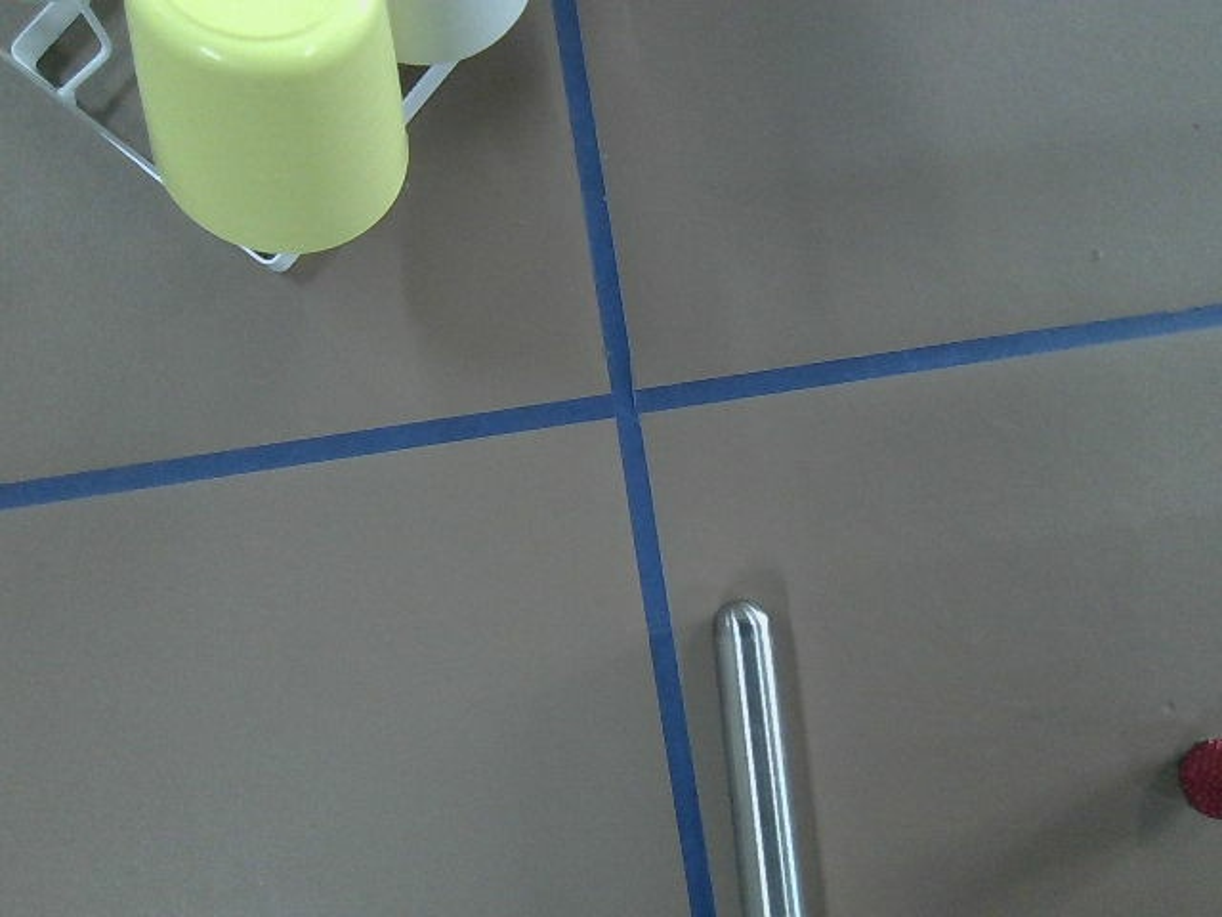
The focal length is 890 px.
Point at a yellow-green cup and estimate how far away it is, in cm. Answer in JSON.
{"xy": [273, 106], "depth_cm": 22.1}
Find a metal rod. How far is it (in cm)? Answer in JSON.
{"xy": [770, 877], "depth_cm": 34.5}
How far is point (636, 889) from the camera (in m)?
0.351
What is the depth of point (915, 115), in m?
0.365
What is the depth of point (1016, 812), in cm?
36.1
